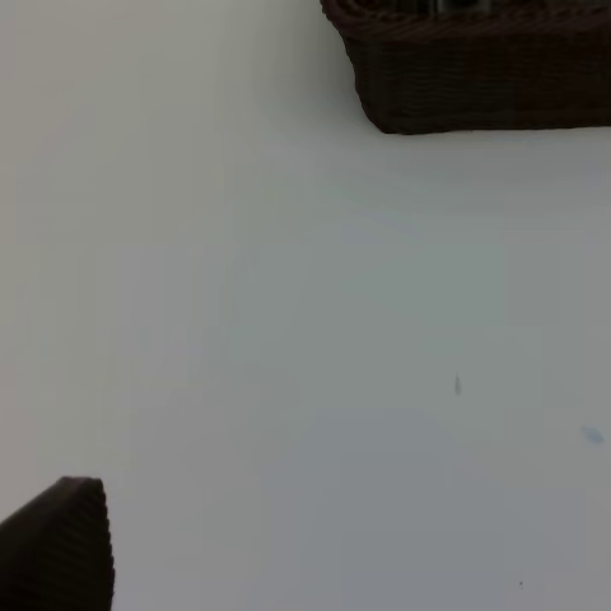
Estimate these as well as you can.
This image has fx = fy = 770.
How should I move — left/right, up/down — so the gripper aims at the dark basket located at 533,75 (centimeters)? 11 centimetres right, 2 centimetres up.
